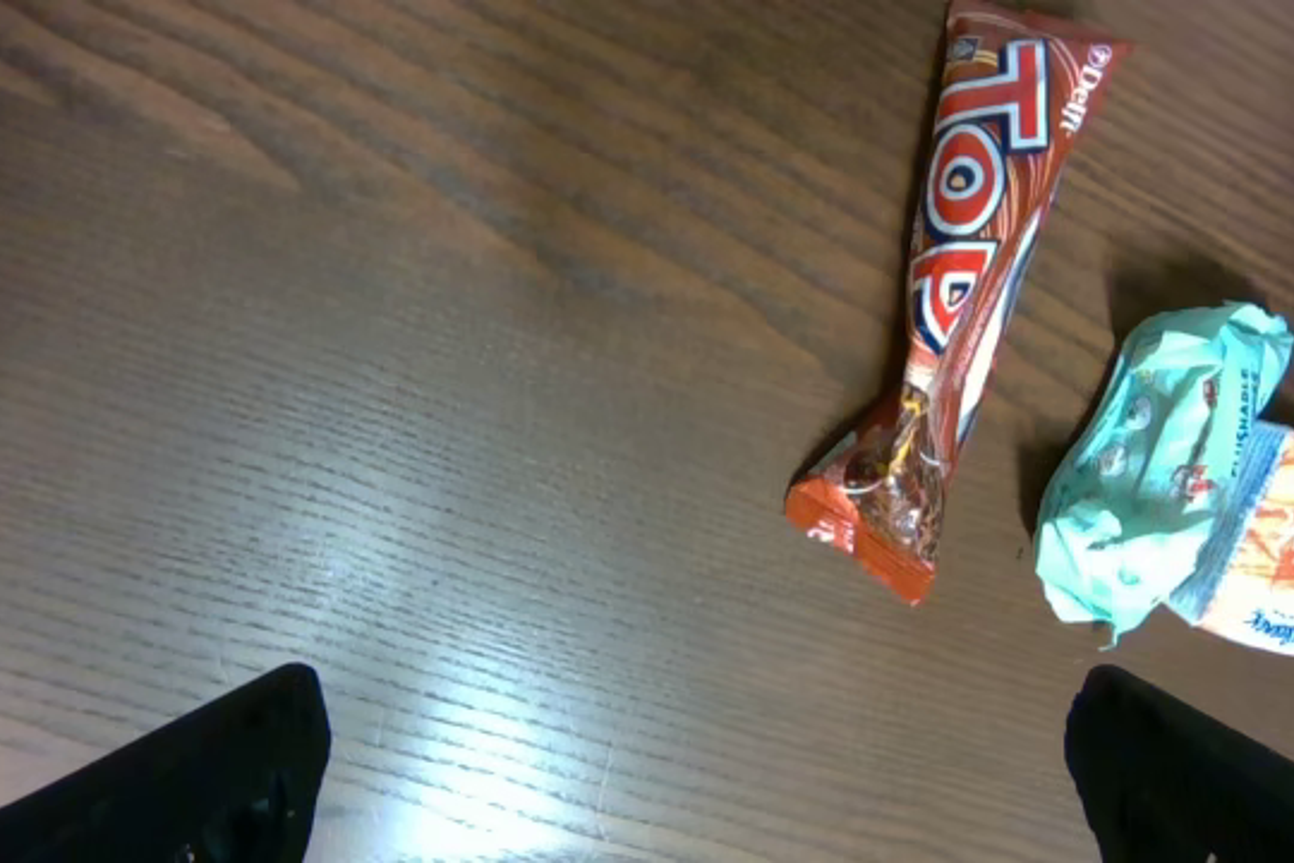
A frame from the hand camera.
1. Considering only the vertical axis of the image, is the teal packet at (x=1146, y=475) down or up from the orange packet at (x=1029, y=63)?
Down
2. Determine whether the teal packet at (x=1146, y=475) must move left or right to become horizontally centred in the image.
Left
